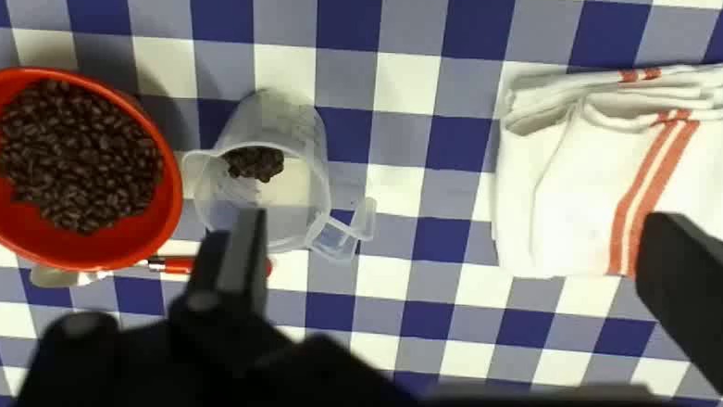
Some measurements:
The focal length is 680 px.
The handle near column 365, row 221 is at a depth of 515 mm.
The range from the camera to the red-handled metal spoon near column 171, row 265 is 548 mm.
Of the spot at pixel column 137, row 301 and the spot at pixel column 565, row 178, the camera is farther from the spot at pixel column 137, row 301.
